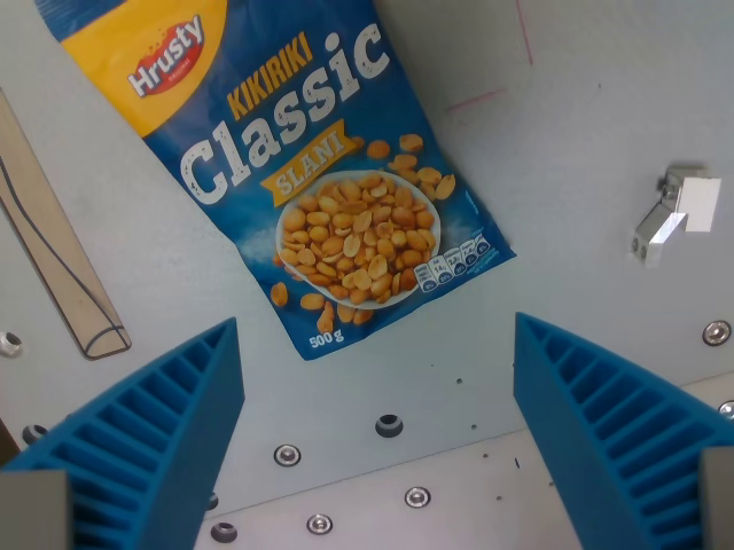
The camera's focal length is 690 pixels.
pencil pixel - not in this picture
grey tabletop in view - yes
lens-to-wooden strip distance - 40.4 centimeters
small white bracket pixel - (674,212)
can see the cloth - no
